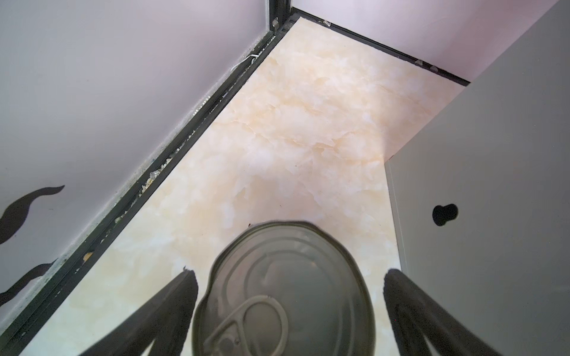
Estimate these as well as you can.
From this vantage point, how far off is the spot at (245, 18), in millimetres?
Answer: 323
depth from camera for the spot at (88, 111)
In millimetres, please.
Answer: 186
What's the straight distance from the spot at (180, 15) over to the spot at (58, 35), in millimetres?
Answer: 113
Guess how far the spot at (153, 123) is from the lens. In millimetres, please.
Answer: 254
